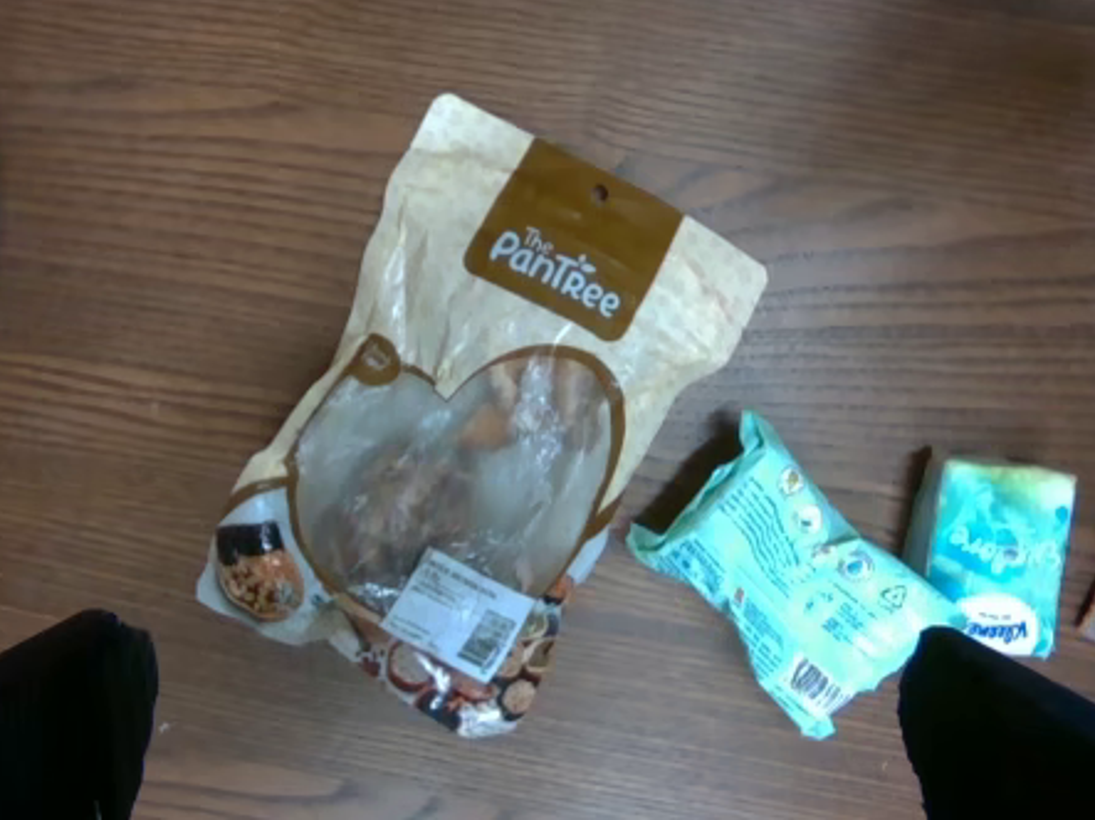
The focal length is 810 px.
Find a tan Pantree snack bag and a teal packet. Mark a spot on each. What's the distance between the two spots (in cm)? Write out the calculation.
Tan Pantree snack bag: pixel (557, 300), depth ≈ 30.5 cm
Teal packet: pixel (826, 601), depth ≈ 30.9 cm
Difference in the image plane ≈ 15.6 cm
Depth difference = 30.9 - 30.5 = 0.4 cm
Straight-line distance = √(difference in the image plane² + depth difference²) = √(15.6² + 0.4²) = 15.6 cm
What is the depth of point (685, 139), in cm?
33.5
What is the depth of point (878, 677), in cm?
31.4
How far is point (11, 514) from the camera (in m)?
0.350
